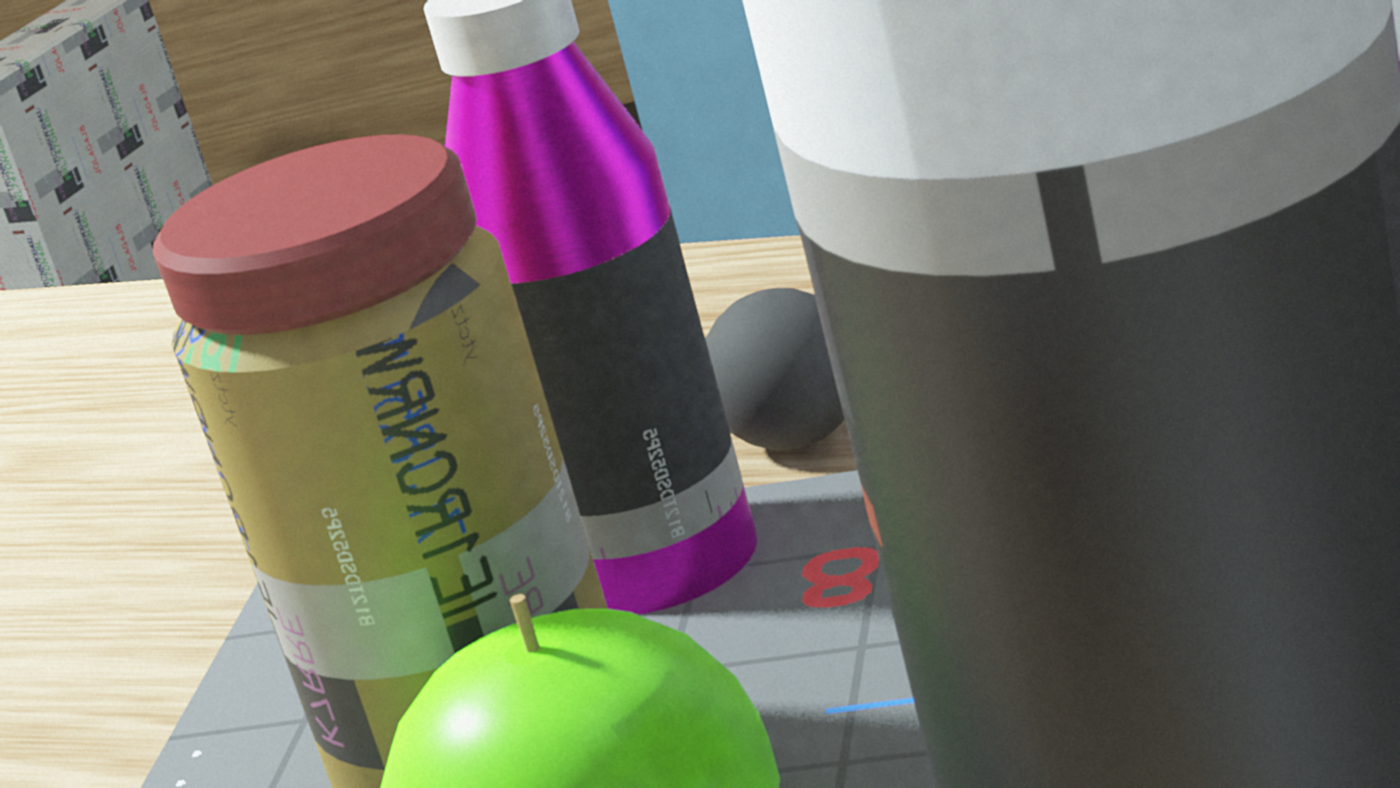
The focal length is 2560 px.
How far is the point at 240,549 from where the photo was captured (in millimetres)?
655

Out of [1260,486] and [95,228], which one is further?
[95,228]

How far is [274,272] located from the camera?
1.448 feet

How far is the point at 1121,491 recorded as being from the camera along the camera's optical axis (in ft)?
1.13

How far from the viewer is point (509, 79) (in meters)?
0.53

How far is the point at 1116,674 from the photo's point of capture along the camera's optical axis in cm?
35.9

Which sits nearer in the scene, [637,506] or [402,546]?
[402,546]

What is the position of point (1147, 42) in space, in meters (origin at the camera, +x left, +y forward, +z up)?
(-0.056, 0.319, 0.044)

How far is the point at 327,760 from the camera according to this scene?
49.7 centimetres

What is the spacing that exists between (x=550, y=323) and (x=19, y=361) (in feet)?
1.10

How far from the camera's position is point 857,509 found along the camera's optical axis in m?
0.59

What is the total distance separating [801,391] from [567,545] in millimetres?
135

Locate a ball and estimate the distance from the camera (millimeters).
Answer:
[775,370], 606 millimeters

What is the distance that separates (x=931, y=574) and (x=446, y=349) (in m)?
0.12

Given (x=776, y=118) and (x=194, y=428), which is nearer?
(x=776, y=118)

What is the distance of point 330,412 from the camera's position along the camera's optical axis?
1.475 ft

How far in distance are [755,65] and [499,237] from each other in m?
1.85

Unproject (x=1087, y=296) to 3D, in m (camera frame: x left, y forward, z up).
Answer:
(-0.050, 0.333, 0.013)
